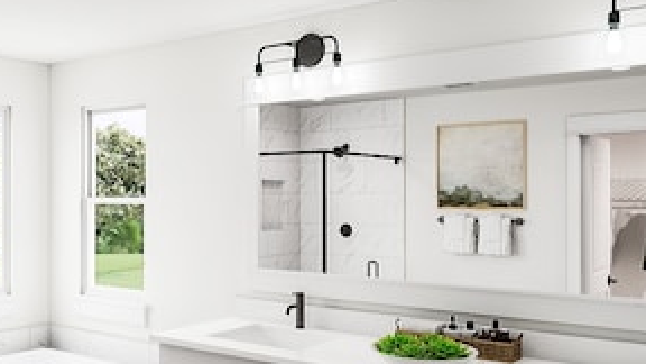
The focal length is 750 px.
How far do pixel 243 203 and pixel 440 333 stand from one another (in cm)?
126

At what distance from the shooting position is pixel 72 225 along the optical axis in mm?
4661

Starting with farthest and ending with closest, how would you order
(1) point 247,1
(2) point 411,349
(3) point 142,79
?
(3) point 142,79, (1) point 247,1, (2) point 411,349

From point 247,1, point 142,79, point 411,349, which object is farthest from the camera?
point 142,79

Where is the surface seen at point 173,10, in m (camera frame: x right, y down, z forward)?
(-0.73, -0.83, 3.56)

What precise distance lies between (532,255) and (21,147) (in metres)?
3.20

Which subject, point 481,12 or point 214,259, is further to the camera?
point 214,259

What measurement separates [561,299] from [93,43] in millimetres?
2825

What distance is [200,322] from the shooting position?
159 inches

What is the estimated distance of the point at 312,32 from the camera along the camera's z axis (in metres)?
3.70

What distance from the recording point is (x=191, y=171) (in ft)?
13.5

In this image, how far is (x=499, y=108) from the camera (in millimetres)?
3160

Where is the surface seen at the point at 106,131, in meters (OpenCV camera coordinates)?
(-1.39, -0.32, 4.62)

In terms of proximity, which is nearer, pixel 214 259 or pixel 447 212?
pixel 447 212

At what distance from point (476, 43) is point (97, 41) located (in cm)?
213

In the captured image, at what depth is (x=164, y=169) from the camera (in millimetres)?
4232

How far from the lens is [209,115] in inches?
159

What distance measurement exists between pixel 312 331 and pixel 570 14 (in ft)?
5.73

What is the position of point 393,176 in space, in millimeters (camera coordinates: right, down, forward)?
(295, -24, 3385)

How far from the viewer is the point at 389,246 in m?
3.42

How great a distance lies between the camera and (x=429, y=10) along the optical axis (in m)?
3.39

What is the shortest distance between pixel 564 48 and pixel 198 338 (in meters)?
1.91

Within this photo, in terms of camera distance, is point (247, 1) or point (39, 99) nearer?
point (247, 1)
